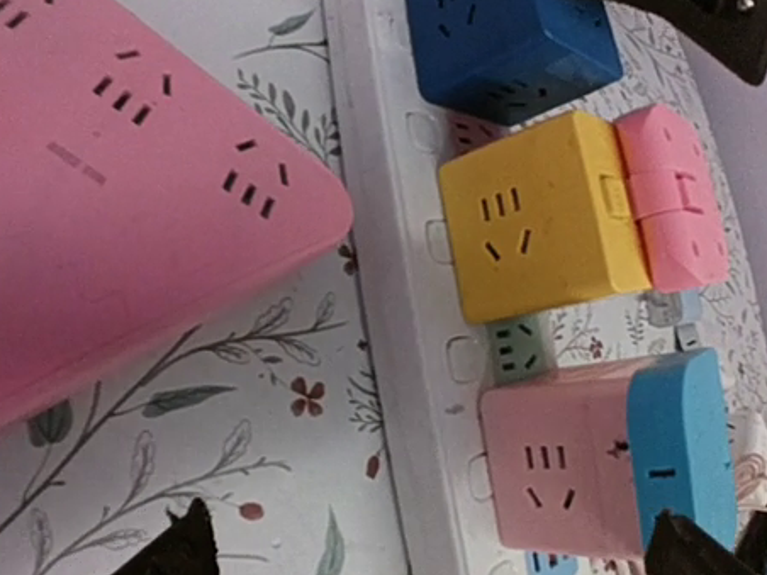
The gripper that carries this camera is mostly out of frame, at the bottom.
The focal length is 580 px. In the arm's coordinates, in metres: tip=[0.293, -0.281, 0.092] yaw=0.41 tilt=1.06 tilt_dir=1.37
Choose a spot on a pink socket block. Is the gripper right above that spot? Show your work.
Pink socket block: pixel (676, 206)
Going straight down, the gripper lands at: (222, 508)
Gap right in the picture ~ 0.092 m
Gap up in the picture ~ 0.092 m
Picture right, in the arm's axes = (cos(yaw), sin(yaw)) = (cos(0.41), sin(0.41)) = (0.917, 0.399)
Picture up, in the arm's axes = (-sin(yaw), cos(yaw)) = (-0.399, 0.917)
Move = gap right * picture right + gap up * picture up = 0.092 * (0.917, 0.399) + 0.092 * (-0.399, 0.917) = (0.048, 0.121) m
Goal = tip + move = (0.293, -0.281) + (0.048, 0.121) = (0.341, -0.160) m
Length of the move = sqrt(0.048**2 + 0.121**2) = 0.130 m
Lined up (within 0.02 m)? 0.130 >= 0.02, so no
